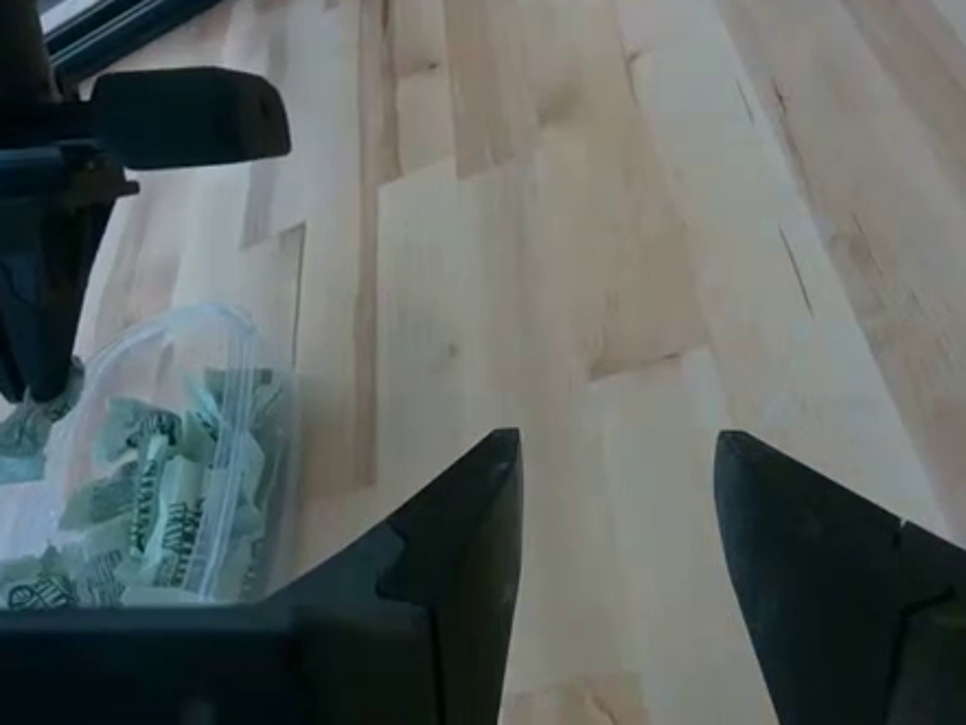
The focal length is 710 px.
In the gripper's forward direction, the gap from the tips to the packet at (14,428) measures 11.2 centimetres.
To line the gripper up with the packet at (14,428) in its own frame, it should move 19.1 centimetres to the left and 5.3 centimetres down.
